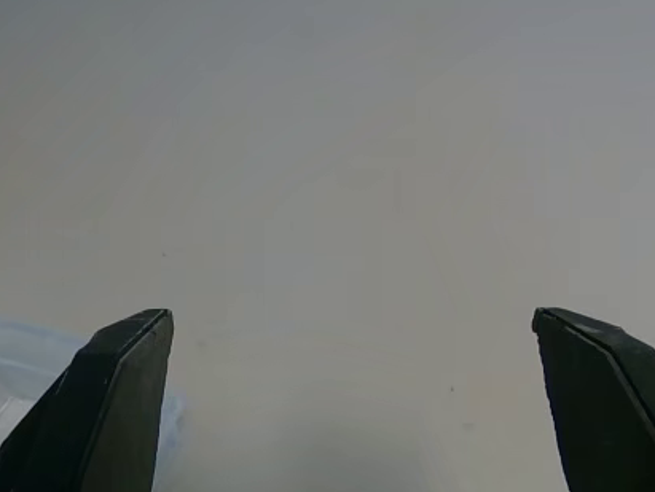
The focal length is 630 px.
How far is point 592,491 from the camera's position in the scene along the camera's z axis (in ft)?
0.318

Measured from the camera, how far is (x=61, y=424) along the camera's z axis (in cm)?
8.4

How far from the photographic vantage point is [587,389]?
0.101m

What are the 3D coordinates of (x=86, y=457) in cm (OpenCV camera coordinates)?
(-3.1, 2.8, 7.9)

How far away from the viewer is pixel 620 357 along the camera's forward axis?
0.095 metres

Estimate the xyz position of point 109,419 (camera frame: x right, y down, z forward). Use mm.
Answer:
(-31, 25, 88)

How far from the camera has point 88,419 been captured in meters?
0.085

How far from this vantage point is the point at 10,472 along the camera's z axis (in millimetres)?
76

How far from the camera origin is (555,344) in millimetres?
114

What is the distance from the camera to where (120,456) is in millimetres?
91

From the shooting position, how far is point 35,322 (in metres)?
0.323
